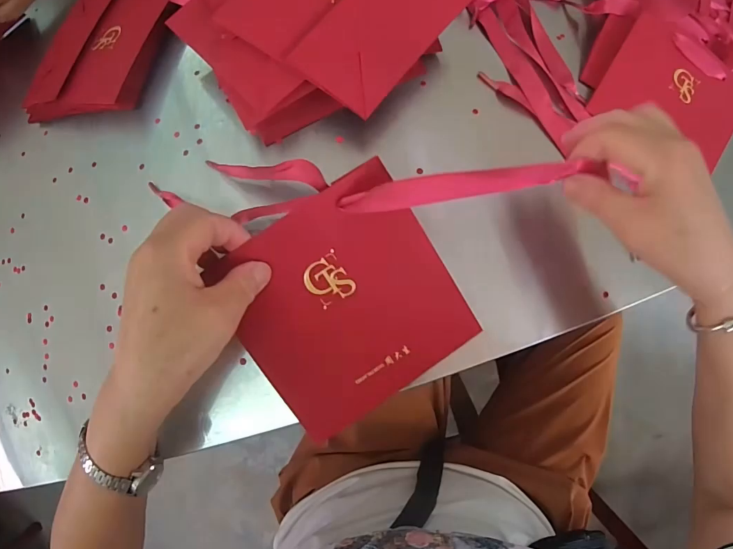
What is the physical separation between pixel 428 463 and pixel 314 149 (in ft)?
1.02

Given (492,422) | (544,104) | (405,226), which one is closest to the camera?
(405,226)

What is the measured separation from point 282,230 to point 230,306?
61 mm

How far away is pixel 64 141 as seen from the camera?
0.32 m

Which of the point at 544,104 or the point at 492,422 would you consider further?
the point at 492,422

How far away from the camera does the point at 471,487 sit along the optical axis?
364 mm

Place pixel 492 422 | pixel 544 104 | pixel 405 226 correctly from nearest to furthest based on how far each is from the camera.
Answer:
pixel 405 226 < pixel 544 104 < pixel 492 422

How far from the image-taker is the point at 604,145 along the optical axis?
0.20 m

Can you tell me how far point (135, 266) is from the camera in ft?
0.69

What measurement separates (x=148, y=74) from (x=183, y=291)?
23.9 cm

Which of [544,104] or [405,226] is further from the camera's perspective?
[544,104]

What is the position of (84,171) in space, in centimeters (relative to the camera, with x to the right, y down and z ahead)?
(-25.4, -9.5, 31.4)

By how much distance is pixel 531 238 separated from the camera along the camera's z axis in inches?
15.89

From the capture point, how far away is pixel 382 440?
42.0 centimetres

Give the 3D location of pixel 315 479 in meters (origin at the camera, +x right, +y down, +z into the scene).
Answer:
(-0.057, 0.212, 0.407)

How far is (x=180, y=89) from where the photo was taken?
32.5 centimetres

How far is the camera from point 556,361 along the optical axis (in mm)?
480

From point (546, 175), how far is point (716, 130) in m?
0.24

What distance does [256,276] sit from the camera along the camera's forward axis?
257mm

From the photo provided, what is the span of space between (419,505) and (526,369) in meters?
0.24

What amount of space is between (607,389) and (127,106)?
605 mm

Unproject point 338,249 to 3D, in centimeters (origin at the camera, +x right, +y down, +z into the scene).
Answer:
(-1.8, -1.6, 27.4)
